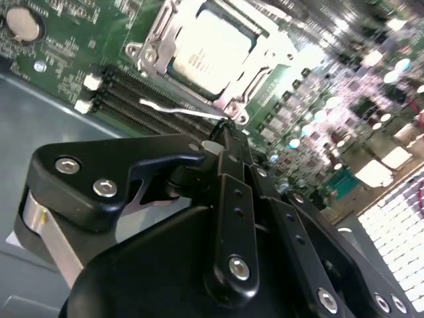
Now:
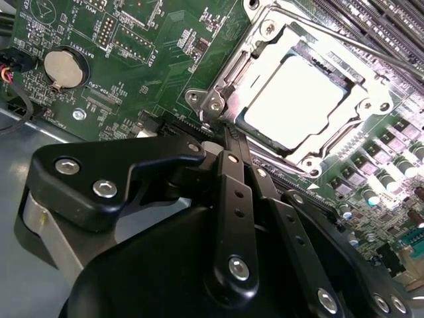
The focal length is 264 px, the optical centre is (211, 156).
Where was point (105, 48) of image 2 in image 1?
[56, 7]
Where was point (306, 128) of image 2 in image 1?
[226, 74]
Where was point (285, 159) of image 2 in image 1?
[212, 105]
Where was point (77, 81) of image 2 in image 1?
[35, 35]
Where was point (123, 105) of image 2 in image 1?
[76, 58]
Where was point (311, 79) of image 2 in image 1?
[222, 31]
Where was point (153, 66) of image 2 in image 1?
[97, 23]
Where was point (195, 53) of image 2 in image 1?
[130, 11]
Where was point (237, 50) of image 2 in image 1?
[162, 8]
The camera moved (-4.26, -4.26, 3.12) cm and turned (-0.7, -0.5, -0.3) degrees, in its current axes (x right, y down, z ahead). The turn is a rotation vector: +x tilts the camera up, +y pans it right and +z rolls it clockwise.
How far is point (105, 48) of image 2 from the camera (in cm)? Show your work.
Same point in image 1: (56, 7)
Lens distortion: small
Corrected for the turn = (56, 7) rotated by (0.7, 0.5, 0.3) degrees = (59, 3)
Disparity in x = 59 - 105 = -46 px
Pixels from centre = 59 - 211 = -152 px
Depth = (focal length × move right - pixels from centre × move ahead) / disparity = (264 × (-4.26) - (-152) × 3.12) / (-46) = (-1124.64 - (-474.24)) / (-46) = -650.4 / (-46) = 14.1 cm
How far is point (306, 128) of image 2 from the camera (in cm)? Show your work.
Same point in image 1: (226, 74)
Lens distortion: small
Corrected for the turn = (226, 74) rotated by (0.7, 0.5, 0.3) degrees = (229, 70)
Disparity in x = 229 - 306 = -77 px
Pixels from centre = 229 - 211 = 18 px
Depth = (focal length × move right - pixels from centre × move ahead) / disparity = (264 × (-4.26) - 18 × 3.12) / (-77) = (-1124.64 - 56.16) / (-77) = -1180.8 / (-77) = 15.3 cm
